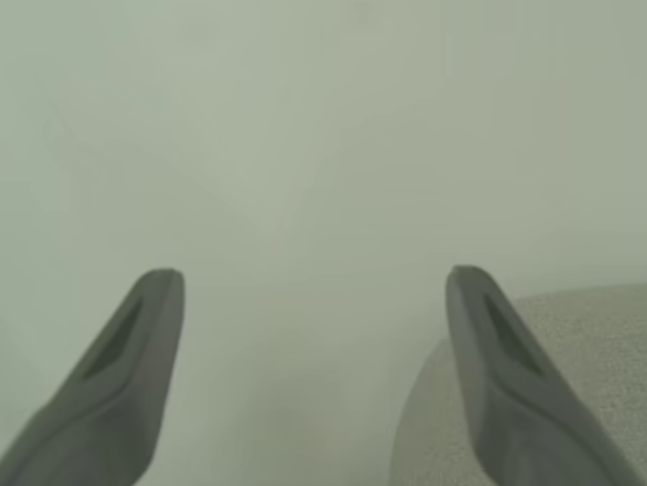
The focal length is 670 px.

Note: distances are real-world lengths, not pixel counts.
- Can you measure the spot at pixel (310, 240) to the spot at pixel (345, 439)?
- about 19.8 cm
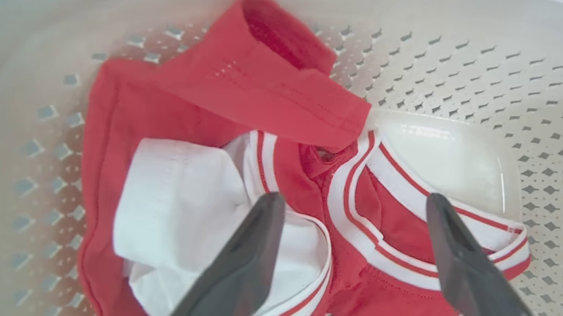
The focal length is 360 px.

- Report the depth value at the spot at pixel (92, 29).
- about 14.7 cm
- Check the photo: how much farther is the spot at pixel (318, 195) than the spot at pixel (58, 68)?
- about 3.2 cm
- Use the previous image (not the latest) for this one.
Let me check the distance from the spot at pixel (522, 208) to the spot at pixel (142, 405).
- about 40.8 cm
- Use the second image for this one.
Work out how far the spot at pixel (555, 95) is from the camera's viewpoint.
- about 17.8 cm
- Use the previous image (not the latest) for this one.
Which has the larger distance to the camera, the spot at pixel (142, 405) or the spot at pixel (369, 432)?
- the spot at pixel (369, 432)
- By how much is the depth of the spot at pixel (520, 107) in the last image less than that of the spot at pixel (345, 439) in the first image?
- 38.4 cm
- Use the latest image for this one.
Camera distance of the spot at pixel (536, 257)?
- about 20.2 cm
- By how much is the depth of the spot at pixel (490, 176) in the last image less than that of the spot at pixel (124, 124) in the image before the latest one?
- 24.7 cm
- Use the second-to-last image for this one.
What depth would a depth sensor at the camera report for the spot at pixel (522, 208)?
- about 46.0 cm
